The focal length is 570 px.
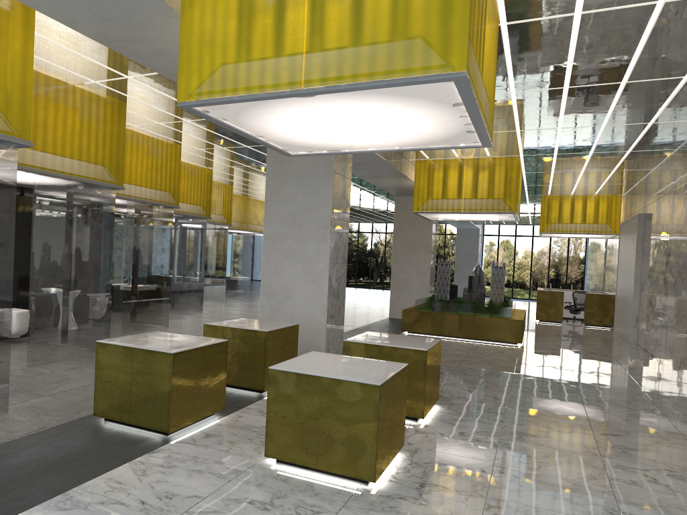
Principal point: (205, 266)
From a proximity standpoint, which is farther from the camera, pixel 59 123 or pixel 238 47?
pixel 59 123

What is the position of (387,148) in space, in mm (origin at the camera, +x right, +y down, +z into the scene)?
(2756, -1769, 8601)

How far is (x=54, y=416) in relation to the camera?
820cm

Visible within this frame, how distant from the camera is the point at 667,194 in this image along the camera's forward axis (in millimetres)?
16589

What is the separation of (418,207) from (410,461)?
44.6 feet

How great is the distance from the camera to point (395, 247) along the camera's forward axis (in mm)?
25183

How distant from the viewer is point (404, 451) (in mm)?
7413

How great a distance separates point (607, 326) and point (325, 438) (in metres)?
25.2

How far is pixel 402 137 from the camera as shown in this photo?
7814 mm

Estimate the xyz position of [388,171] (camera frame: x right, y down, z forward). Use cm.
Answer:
(593, -305, 1838)

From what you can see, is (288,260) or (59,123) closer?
(59,123)

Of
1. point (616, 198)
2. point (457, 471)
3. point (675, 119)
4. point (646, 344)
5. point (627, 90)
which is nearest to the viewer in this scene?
point (457, 471)

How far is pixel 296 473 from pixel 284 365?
4.02 ft

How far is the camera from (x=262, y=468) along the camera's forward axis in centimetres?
659

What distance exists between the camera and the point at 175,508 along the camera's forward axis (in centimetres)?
545

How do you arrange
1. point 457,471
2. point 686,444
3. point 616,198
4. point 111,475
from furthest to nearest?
point 616,198
point 686,444
point 457,471
point 111,475

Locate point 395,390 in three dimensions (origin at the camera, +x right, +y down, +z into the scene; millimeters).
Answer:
(2244, 1465, 6741)

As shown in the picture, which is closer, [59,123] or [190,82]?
[190,82]

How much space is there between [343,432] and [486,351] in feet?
40.7

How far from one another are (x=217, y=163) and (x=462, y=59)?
16913mm

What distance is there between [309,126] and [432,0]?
2.37 metres

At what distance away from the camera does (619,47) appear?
8.78m

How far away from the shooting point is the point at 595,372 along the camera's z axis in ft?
45.8
